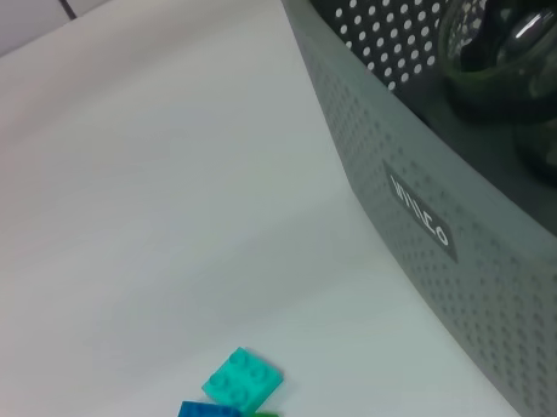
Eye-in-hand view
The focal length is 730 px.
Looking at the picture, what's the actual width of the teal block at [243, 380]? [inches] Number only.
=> 1.3
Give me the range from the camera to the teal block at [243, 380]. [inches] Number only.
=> 15.4
